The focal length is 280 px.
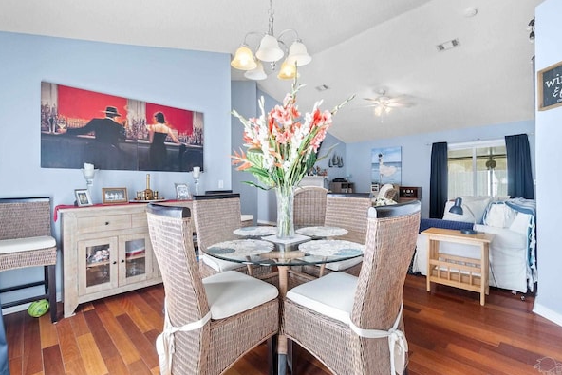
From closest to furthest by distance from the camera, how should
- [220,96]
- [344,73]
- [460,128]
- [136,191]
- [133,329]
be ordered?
[133,329]
[136,191]
[220,96]
[344,73]
[460,128]

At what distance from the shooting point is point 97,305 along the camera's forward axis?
2473mm

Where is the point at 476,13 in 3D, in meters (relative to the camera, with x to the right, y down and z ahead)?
(2.33, -2.07, 3.26)

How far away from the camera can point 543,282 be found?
7.35ft

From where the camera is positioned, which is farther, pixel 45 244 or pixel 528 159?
pixel 528 159

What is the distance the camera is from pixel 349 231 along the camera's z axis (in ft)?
6.81

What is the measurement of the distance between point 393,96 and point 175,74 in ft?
12.9

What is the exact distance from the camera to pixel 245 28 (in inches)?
119

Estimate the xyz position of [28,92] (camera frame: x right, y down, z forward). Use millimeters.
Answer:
(-2221, -835, 2445)

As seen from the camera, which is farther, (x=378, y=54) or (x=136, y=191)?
(x=378, y=54)

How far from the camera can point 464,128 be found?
6.01 metres

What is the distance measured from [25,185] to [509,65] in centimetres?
608

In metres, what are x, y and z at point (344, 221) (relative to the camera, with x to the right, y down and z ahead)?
(0.51, 0.27, 2.20)

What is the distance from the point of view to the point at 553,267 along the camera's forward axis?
7.12 ft

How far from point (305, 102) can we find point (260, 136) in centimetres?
486

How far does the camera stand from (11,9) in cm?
215

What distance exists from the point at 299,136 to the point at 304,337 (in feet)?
3.37

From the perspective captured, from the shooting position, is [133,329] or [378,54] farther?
[378,54]

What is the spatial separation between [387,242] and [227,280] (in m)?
0.92

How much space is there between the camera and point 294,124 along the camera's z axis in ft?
4.94

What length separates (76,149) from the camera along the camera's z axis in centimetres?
269

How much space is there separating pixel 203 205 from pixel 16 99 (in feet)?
6.33

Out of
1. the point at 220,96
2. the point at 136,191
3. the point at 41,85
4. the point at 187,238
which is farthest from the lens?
the point at 220,96
